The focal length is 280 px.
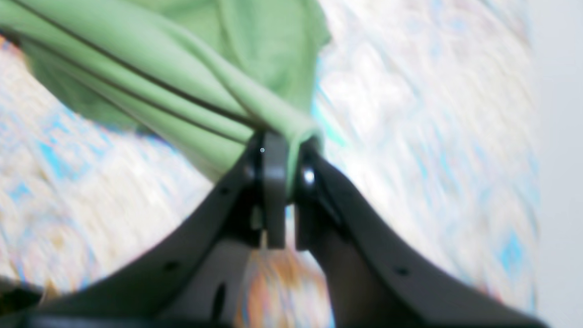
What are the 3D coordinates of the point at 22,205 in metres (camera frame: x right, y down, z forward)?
(-0.300, 0.046, 0.296)

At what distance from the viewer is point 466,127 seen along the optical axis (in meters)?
0.265

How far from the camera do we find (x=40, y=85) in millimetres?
316

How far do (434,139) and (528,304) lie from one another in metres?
0.162

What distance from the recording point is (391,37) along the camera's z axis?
0.282 meters

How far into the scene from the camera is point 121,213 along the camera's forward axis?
0.933ft

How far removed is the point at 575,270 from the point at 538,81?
0.171 metres

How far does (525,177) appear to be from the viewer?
254 mm

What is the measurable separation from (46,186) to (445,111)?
0.425 m

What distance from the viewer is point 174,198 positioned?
281mm

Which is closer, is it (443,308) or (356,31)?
(443,308)

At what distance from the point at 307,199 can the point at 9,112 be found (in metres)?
0.410

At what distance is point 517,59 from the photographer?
0.269m

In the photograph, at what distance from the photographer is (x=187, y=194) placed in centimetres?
28.1

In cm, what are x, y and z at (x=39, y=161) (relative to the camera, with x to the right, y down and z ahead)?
(-28.4, -0.3, 30.2)

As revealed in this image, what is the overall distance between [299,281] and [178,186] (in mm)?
153

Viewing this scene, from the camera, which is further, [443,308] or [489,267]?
[489,267]

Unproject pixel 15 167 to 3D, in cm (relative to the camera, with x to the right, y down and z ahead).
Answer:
(-31.5, 0.4, 30.3)

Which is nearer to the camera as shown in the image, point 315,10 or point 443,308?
point 443,308

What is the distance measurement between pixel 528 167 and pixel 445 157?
73mm

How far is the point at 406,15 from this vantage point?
11.18 inches
